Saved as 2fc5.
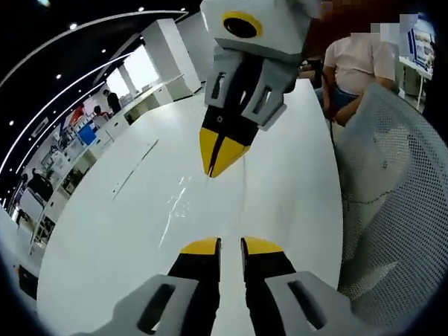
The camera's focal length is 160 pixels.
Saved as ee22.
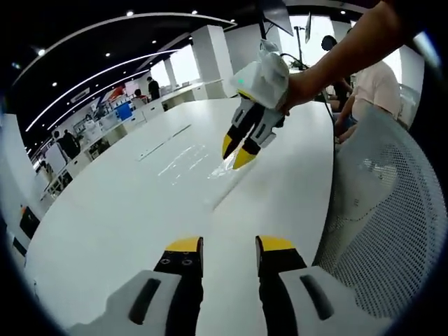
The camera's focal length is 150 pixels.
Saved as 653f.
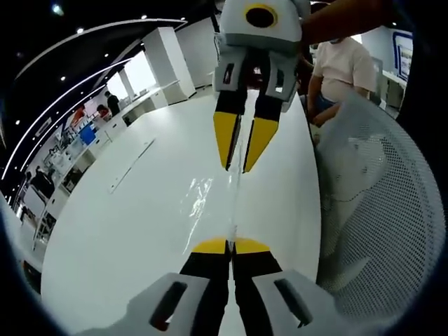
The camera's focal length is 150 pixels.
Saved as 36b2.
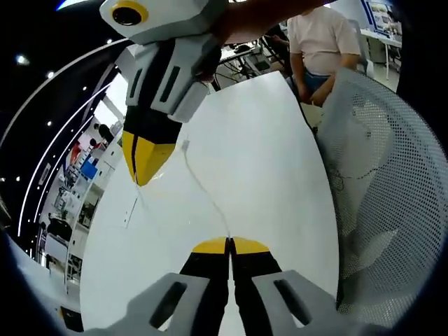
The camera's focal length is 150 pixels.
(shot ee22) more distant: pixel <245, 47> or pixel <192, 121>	pixel <245, 47>
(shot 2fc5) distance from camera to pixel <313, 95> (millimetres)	469
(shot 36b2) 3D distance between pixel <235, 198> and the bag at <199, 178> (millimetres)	129
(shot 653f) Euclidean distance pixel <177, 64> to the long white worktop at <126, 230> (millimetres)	4983
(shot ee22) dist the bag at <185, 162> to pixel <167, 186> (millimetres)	98
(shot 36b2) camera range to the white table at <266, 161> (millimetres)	312
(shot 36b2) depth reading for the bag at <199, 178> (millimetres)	378
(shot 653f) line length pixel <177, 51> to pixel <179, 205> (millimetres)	5223
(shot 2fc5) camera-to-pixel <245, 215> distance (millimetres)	251
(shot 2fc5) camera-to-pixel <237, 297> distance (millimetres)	158
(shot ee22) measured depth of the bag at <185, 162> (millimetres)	417
